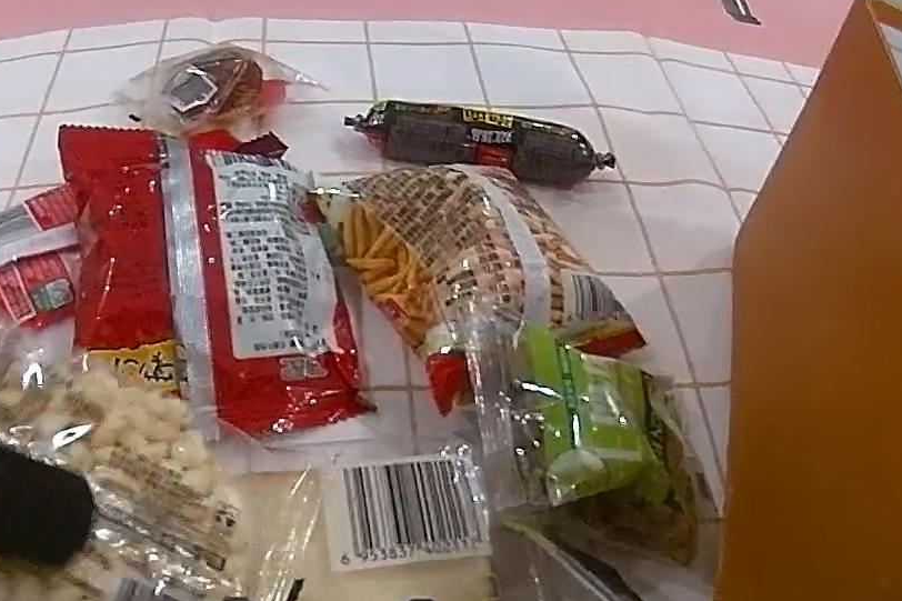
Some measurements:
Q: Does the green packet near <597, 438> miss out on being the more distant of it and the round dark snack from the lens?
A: yes
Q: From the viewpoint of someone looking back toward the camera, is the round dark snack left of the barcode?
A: no
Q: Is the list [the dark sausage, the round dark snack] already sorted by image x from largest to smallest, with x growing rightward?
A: yes
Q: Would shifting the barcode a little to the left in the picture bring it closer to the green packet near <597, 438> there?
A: no
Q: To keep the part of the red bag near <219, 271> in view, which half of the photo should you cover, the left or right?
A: right
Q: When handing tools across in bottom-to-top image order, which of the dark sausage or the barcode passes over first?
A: the barcode
